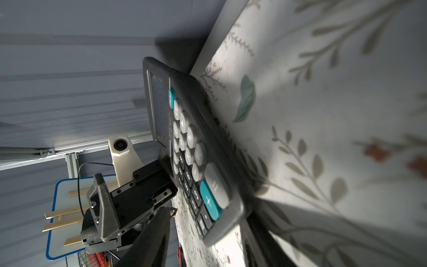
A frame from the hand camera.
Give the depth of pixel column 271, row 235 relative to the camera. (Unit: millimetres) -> 71 mm
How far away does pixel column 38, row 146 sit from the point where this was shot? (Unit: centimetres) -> 51.3 cm
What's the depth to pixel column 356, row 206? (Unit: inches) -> 1.6 in
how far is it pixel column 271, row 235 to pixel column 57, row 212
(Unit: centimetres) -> 62.8 cm
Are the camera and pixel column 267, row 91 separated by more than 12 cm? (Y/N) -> N
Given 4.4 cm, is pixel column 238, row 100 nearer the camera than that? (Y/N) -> N
